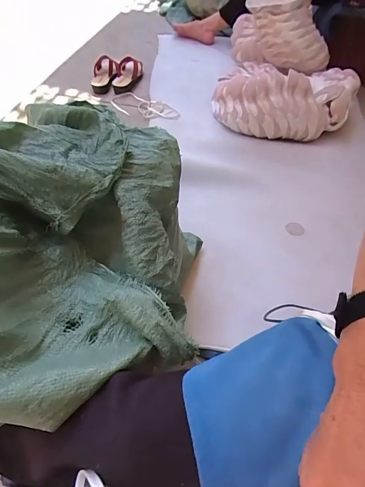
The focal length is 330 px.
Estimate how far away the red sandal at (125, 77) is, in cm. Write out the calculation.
Edges: (131, 56), (117, 94)
True span ≈ 15.9 cm
Span in pixels = sqrt((131 - 117)^2 + (94 - 56)^2) = 40 px
Depth = focal length * true span / span in pixels = 330 * 15.9 / 40 = 131.2 cm
